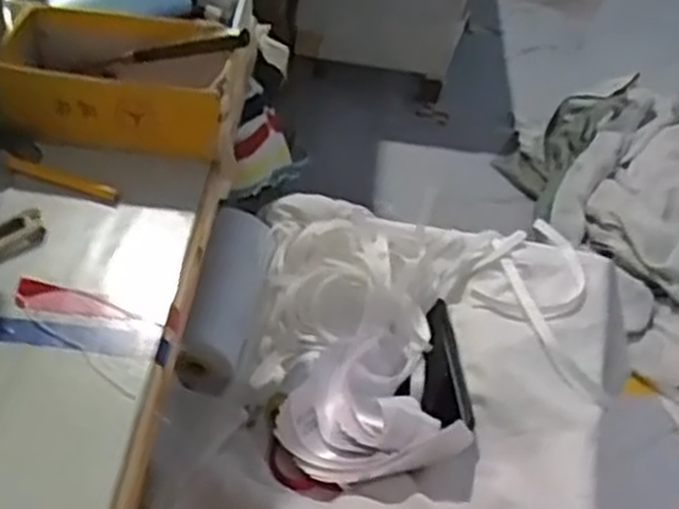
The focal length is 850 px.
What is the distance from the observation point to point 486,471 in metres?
0.675

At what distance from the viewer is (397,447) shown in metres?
0.665

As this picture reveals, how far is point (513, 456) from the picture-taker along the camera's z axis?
680mm

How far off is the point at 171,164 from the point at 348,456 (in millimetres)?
279

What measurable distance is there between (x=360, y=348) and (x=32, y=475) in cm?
39.7

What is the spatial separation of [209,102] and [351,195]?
4.938 feet

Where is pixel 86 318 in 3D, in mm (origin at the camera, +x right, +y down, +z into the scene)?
(-133, 34, 438)

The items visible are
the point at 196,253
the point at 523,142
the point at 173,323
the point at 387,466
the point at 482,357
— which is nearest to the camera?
the point at 173,323

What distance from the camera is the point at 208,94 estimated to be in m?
0.521

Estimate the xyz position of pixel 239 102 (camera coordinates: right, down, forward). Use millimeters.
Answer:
(-75, -113, 635)

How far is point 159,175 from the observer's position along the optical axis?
20.93 inches

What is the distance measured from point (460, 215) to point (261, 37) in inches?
51.42

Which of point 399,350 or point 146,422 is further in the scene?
point 399,350

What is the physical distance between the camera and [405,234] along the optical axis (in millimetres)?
835

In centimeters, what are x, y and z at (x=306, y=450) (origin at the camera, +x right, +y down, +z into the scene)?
(-2.6, 15.7, 67.3)

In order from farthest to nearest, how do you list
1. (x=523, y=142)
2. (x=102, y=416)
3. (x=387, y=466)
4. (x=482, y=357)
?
(x=523, y=142) > (x=482, y=357) > (x=387, y=466) > (x=102, y=416)

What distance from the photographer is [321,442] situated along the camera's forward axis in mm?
694

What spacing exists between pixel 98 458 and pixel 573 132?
174.5cm

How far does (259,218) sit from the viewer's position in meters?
0.847

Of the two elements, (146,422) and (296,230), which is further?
(296,230)

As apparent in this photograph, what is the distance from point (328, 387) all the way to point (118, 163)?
0.299 m

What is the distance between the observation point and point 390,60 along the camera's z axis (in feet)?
6.714
